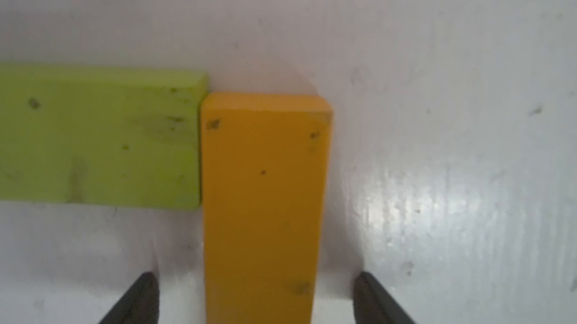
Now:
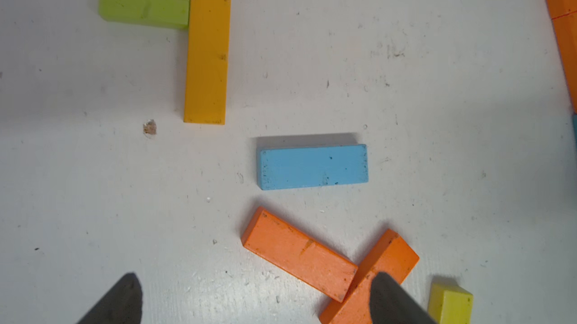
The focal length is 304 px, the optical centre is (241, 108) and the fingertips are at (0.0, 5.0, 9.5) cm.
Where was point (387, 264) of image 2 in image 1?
out of view
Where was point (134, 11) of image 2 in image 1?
[44, 187]
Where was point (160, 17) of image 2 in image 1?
[119, 196]
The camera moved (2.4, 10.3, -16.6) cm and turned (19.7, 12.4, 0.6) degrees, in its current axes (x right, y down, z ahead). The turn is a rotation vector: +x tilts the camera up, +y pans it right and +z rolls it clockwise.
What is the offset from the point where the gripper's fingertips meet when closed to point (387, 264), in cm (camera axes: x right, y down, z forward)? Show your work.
Same point in image 1: out of view, so can't triangulate
Depth ≈ 24.1 cm
Right of the camera ≈ 11.4 cm
Down from the camera ≈ 11.5 cm
Offset = (right, down, depth) − fingertips = (11.4, 11.5, 24.1) − (0.0, 5.0, 9.5) = (11.4, 6.5, 14.6) cm
Between the fingers? no
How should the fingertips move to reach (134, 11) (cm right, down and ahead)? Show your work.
Same point in image 1: (44, 187)
Lens distortion: small
Corrected for the turn = (44, 187) rotated by (-19.7, -12.4, -0.6) degrees = (-122, 355)
Parallax in y = 355 − 11 = 344 px
Pixels from centre = 355 − 108 = 247 px
Depth = (focal length × move down − pixels from centre × move ahead) / parallax = (304 × 10.3 − 247 × (-16.6)) / 344 = (3131.2 − (-4100.2)) / 344 = 7231.4 / 344 = 21.0 cm
Right of the camera ≈ -7.5 cm
Down from the camera ≈ -6.3 cm
Offset = (right, down, depth) − fingertips = (-7.5, -6.3, 21.0) − (0.0, 5.0, 9.5) = (-7.5, -11.3, 11.5) cm
Between the fingers? no
